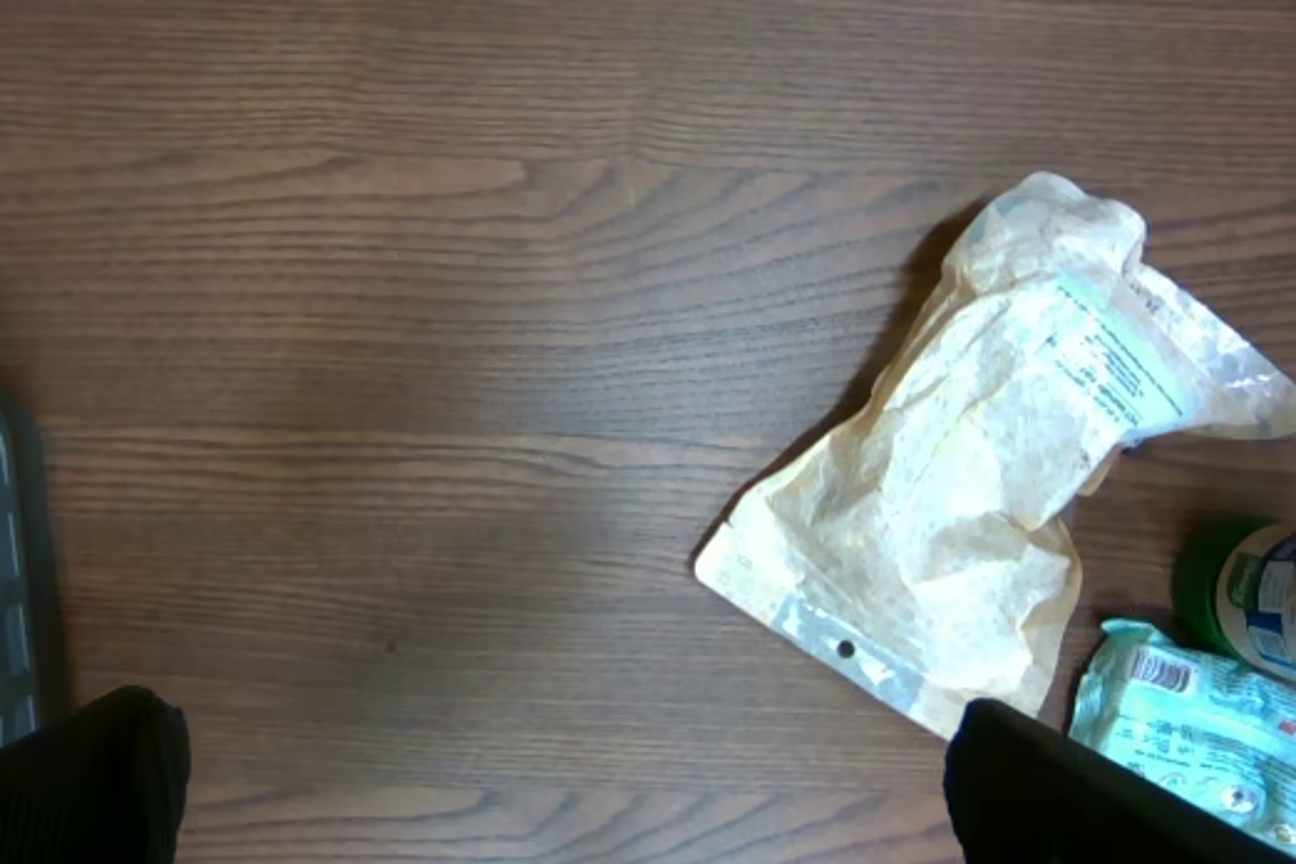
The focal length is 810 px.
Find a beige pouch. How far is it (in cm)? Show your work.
Pixel: (895, 549)
Edge pixels: (821, 659), (1175, 286)
Size in pixels = sqrt((1175 - 821)**2 + (659 - 286)**2) = 514 px
Real size ~ 20.9 cm
Distance from the camera = focal length * real size / size in pixels = 810 * 20.9 / 514 = 32.9 cm
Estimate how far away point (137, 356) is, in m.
0.358
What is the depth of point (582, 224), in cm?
36.1
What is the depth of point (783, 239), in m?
0.363
